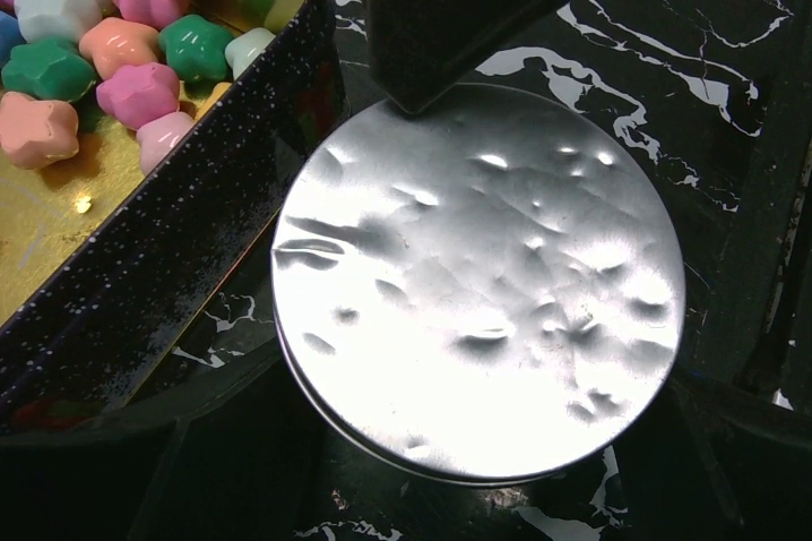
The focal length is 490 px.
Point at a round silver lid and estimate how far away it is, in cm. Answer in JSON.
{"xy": [481, 289], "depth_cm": 9.2}
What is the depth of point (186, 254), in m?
0.127
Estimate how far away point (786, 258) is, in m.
0.186
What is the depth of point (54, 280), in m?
0.096
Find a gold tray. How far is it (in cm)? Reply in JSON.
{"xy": [61, 198], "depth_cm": 15.2}
